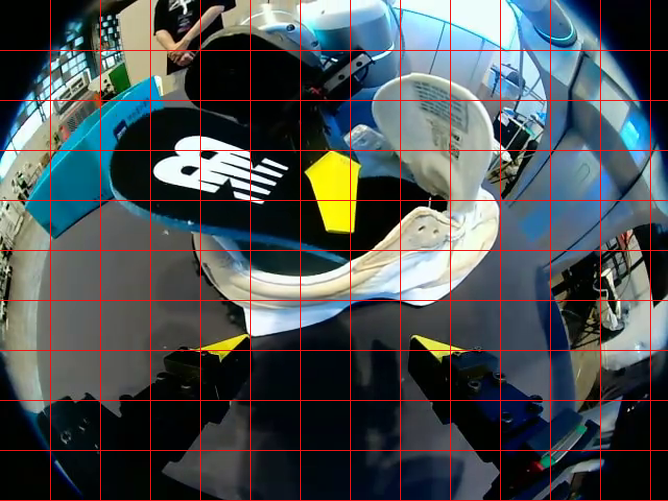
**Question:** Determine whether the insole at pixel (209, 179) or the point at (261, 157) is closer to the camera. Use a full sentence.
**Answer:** Between the insole at pixel (209, 179) and the point at (261, 157), the lens is nearest to the insole at pixel (209, 179).

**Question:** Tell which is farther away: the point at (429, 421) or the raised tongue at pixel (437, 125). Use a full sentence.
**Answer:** Checking the point at (429, 421) against the raised tongue at pixel (437, 125), the farther from the camera turns out to be the point at (429, 421).

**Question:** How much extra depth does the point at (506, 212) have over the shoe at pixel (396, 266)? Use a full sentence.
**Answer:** The extra depth of the point at (506, 212) over the shoe at pixel (396, 266) is 15 centimeters.

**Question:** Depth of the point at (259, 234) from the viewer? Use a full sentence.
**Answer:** The distance between the lens and the point at (259, 234) is 8 centimeters.

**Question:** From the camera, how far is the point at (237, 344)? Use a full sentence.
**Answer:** From where the picture was taken, the point at (237, 344) is about 9 centimeters away.

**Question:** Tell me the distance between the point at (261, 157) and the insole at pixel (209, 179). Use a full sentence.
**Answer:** The insole at pixel (209, 179) lies at a distance from the point at (261, 157) of about 3 centimeters.

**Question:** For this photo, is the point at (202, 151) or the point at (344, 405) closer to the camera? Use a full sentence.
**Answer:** For the point at (202, 151) versus the point at (344, 405), closer to the camera is the point at (202, 151).

